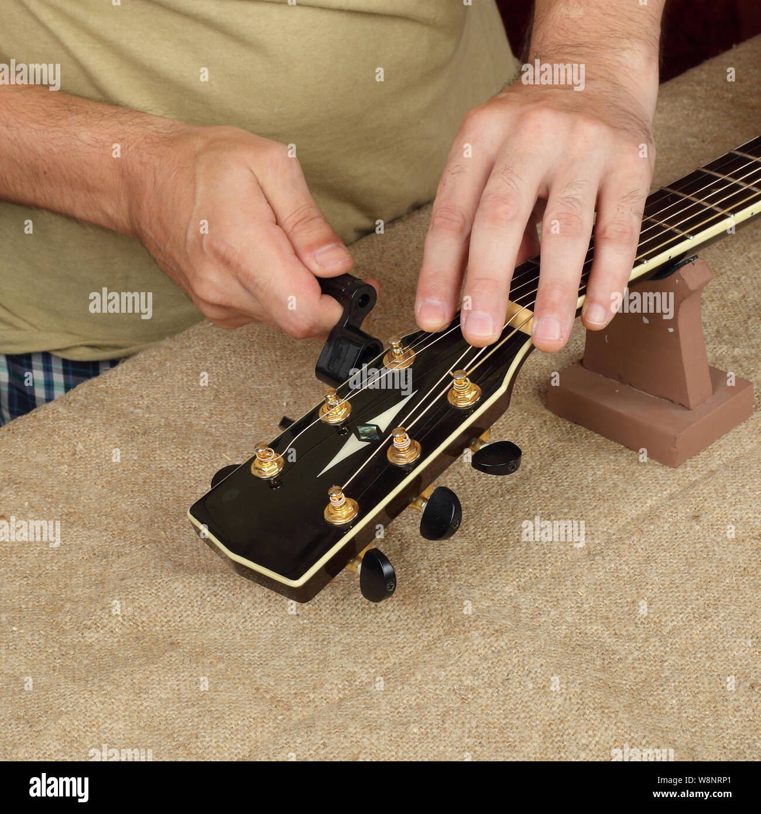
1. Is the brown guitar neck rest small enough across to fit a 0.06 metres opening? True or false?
false
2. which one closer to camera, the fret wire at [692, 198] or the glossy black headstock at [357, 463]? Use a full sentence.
Between the fret wire at [692, 198] and the glossy black headstock at [357, 463], the one more in the foreground is the glossy black headstock.
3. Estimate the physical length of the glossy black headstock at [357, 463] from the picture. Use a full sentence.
End to end, the glossy black headstock at [357, 463] spans about 0.181 metres.
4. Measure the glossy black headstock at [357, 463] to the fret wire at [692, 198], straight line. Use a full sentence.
The vector from the glossy black headstock at [357, 463] to the fret wire at [692, 198] has a length of 0.267 metres.
